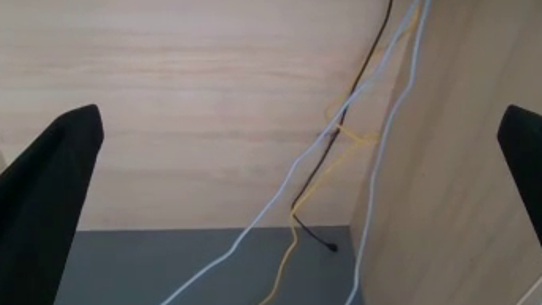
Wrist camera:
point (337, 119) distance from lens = 1011 millimeters
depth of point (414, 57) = 859 millimeters
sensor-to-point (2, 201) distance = 93 millimeters
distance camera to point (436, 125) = 791 millimeters
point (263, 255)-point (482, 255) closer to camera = point (482, 255)
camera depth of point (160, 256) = 1185 millimeters
